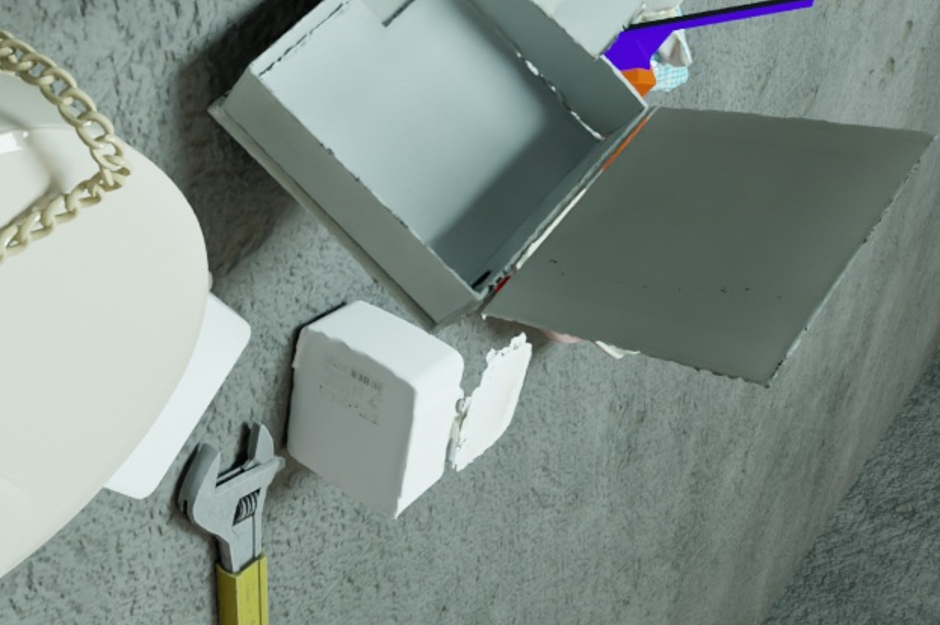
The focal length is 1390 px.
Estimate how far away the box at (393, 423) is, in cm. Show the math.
Opposite edges: (288, 408), (516, 408)
Real span ~ 14.6 cm
Span in pixels = 516 - 288 = 228 px
Depth = focal length * real span / span in pixels = 1390 * 14.6 / 228 = 89.0 cm
